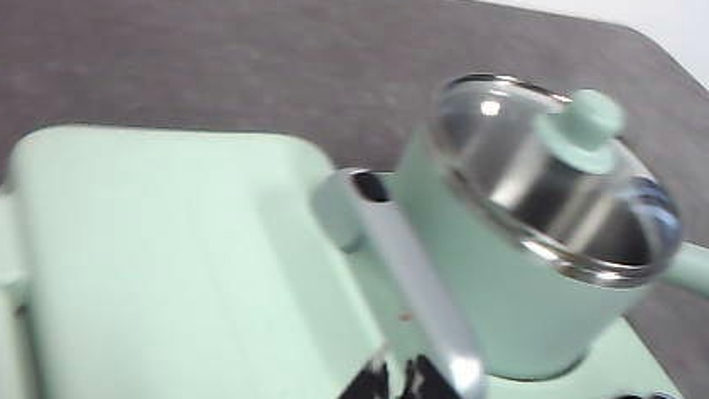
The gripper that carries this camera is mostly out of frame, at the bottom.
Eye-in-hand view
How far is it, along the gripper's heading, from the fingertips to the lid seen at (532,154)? Estimated 28.8 cm.
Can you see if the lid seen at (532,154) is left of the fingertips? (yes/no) No.
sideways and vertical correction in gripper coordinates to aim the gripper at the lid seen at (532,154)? Go 7.1 cm right and 5.1 cm down.
